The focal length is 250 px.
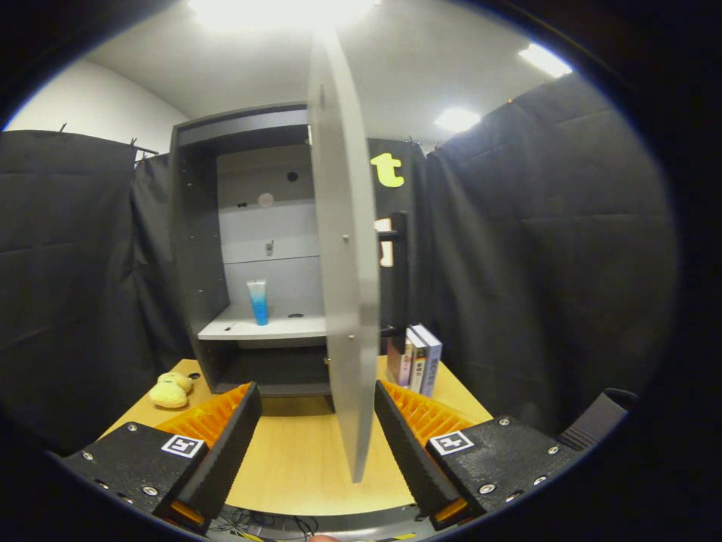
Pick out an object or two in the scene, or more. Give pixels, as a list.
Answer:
- open cabinet door (344, 247)

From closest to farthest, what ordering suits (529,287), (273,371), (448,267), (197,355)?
(197,355), (273,371), (529,287), (448,267)

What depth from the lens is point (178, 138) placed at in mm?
396

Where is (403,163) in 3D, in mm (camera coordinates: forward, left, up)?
(1368, -280, 747)

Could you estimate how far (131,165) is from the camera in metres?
0.767

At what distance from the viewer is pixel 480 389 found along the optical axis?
92.0 centimetres

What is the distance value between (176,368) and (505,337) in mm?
1372

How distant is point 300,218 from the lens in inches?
29.56

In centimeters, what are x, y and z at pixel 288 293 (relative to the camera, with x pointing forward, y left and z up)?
(76.9, 23.2, -8.2)

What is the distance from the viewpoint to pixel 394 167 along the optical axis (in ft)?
4.424

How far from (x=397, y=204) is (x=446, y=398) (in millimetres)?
1124

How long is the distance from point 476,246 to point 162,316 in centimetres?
153.1

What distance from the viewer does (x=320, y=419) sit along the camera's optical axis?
21.99 inches

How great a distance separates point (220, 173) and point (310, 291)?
55.7 centimetres

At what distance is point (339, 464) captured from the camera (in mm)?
389

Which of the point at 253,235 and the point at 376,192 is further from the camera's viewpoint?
the point at 376,192

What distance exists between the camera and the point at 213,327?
0.527 metres

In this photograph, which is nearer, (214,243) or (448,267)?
(214,243)
